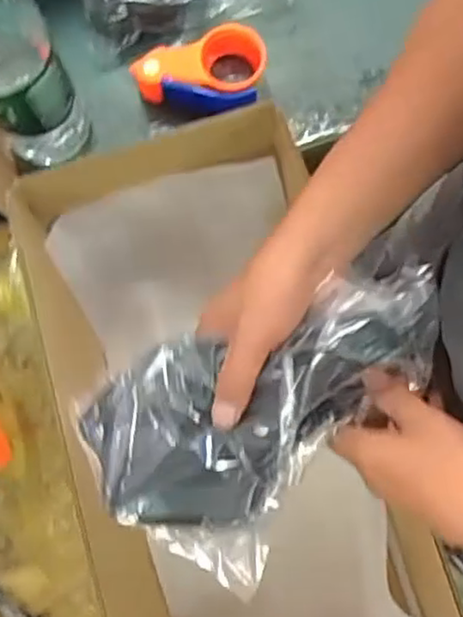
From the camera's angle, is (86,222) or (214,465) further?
(86,222)

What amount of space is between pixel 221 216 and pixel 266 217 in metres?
0.050

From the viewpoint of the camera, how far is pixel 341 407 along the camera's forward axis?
491 mm

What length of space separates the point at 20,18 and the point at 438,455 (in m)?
0.579

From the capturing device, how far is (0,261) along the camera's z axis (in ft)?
2.350

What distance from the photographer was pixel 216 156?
26.09 inches

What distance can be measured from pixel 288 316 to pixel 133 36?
0.513 metres

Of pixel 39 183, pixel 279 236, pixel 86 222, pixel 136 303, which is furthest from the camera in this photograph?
pixel 136 303

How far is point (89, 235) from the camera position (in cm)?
73.6

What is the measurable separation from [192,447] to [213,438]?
1.6 centimetres

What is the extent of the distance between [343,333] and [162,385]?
135 mm

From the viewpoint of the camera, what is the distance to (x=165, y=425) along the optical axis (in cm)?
48.3

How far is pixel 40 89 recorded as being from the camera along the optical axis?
70.4 cm

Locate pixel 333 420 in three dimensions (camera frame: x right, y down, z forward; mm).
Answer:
(74, 80, 490)

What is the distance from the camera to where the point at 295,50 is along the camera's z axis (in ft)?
2.868

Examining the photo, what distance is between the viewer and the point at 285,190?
2.235ft

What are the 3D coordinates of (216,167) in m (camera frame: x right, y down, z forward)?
(-0.015, -0.142, 0.677)

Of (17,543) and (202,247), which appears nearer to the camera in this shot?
(17,543)

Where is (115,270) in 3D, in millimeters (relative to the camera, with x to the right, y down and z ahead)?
(-132, -44, 774)

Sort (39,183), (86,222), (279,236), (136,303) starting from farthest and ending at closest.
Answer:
1. (136,303)
2. (86,222)
3. (39,183)
4. (279,236)

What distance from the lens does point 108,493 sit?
1.547 feet

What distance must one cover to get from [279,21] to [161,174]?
1.046 feet
